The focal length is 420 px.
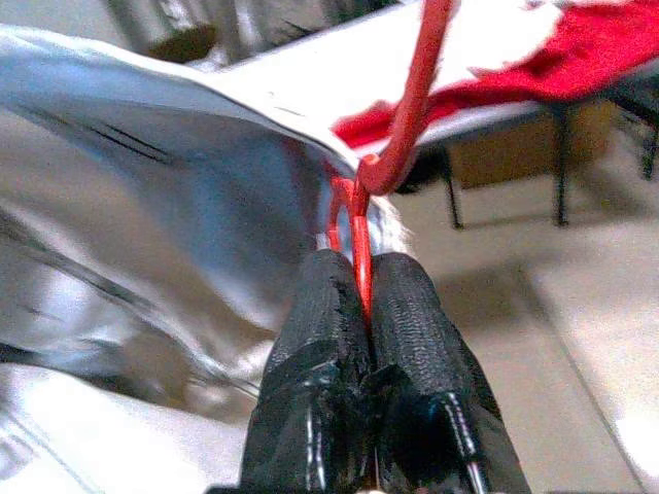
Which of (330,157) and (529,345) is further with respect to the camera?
(529,345)

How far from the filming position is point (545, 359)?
93.8 centimetres

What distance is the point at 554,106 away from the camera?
35.5cm

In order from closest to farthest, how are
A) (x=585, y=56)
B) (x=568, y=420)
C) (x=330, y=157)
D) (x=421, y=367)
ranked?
(x=421, y=367) → (x=330, y=157) → (x=585, y=56) → (x=568, y=420)

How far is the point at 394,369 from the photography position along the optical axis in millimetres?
61

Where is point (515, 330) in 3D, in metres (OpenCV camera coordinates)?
(0.461, 0.214, 1.012)

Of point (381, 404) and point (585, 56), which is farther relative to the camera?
point (585, 56)

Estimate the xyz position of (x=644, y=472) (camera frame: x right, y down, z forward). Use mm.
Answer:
(576, 417, 748)

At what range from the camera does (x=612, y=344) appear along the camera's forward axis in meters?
0.921

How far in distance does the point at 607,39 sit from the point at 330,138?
1.415ft

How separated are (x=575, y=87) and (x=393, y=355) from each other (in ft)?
1.255

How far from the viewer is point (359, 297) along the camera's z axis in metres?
0.076

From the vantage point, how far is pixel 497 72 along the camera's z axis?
41.0cm

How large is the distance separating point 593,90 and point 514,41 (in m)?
0.146

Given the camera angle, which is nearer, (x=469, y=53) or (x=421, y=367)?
(x=421, y=367)

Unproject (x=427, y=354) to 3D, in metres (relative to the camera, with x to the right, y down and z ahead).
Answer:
(0.015, 0.016, 0.061)

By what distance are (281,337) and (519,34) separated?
524 mm

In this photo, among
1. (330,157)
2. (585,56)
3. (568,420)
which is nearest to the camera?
(330,157)

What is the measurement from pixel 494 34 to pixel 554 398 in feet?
2.483

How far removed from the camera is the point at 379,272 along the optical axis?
0.081 m

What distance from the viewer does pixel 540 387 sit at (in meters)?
0.899

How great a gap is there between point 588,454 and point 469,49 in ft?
2.575

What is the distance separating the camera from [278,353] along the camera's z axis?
2.56 inches
